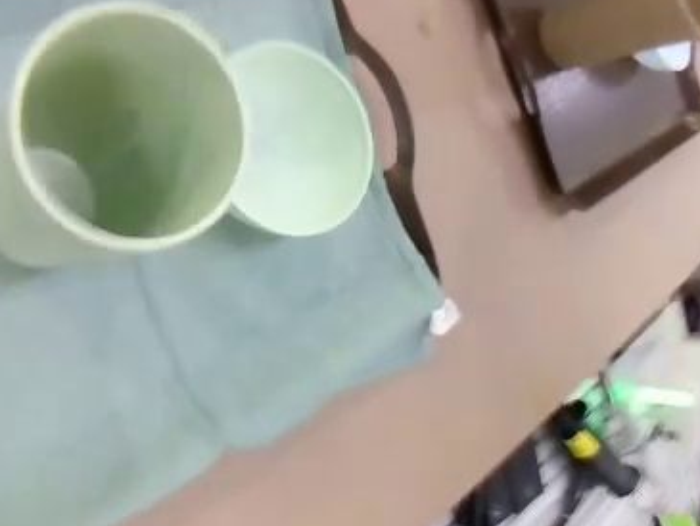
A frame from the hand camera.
In terms of distance to the camera, which is greater: the point at (288, 444) or the point at (158, 521)? Reply in plain English.
Answer: The more distant is the point at (288, 444).
dist the point at (539, 509) to the point at (386, 473), in cm? Reply in plain English.
Answer: Close to 41.4cm.
Camera-to-point at (89, 338) range, in cm? Reply in plain English.
Answer: Close to 36.1cm.
Estimate, in the real 3D scene, the distance from the point at (89, 338) to the point at (158, 521). Report lengths in cm. Reply in plain English.
Answer: 11.3cm
